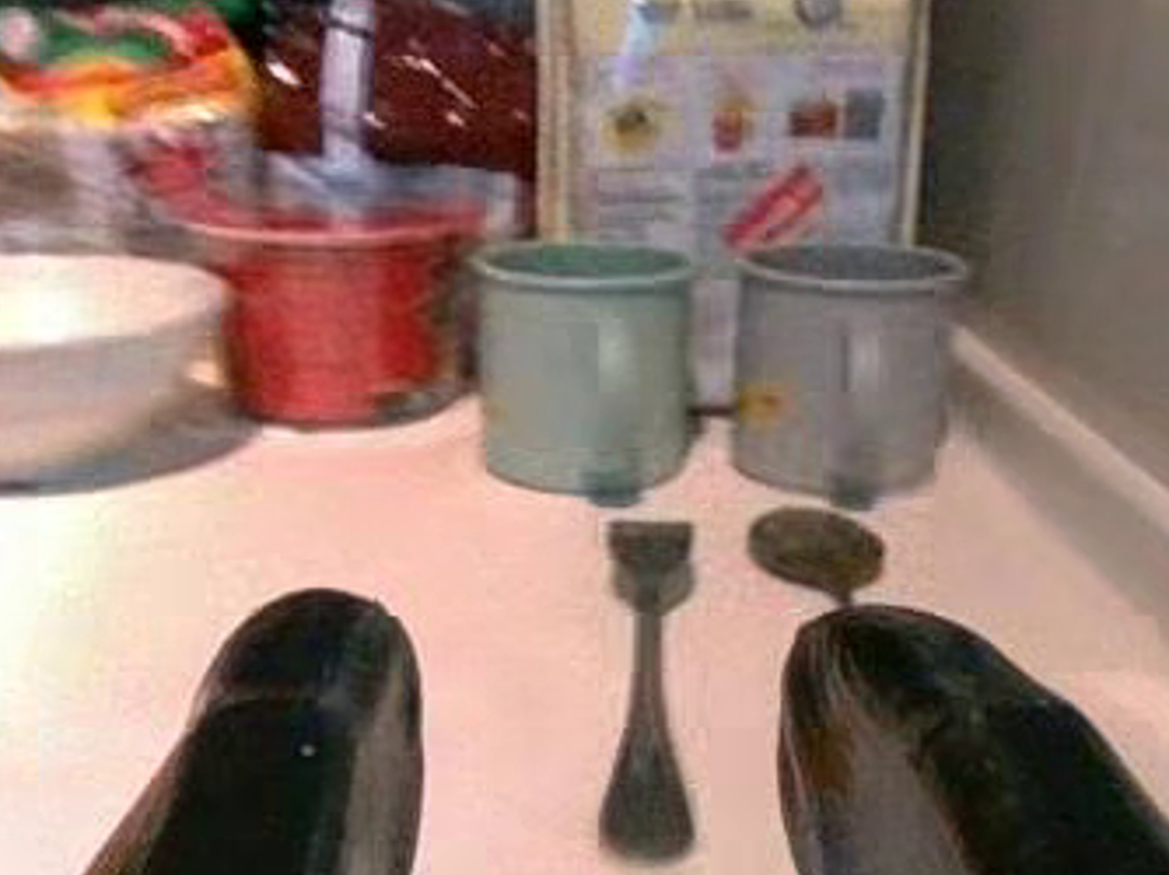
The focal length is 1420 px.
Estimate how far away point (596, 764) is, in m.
0.323
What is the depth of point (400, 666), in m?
0.093
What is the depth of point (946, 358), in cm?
49.7
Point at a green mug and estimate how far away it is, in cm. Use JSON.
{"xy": [582, 323], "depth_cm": 48.1}
